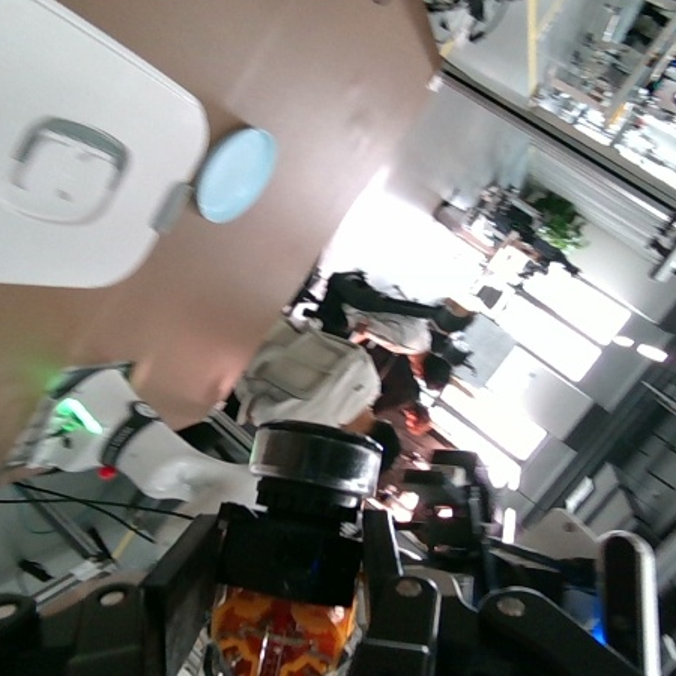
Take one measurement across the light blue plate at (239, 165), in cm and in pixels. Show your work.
True size ~ 17.8 cm
Edge pixels: (211, 221), (257, 129)
Apparent size = sqrt((257 - 211)**2 + (221 - 129)**2) = 103 px
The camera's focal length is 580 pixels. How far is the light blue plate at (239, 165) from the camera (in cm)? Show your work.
Depth = focal length * true size / apparent size = 580 * 17.8 / 103 = 100.2 cm
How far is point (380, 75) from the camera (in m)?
1.258
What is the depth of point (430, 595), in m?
0.114
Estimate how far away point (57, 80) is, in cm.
45.1
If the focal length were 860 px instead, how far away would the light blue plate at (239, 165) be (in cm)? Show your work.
Depth = focal length * true size / apparent size = 860 * 17.8 / 103 = 148.6 cm
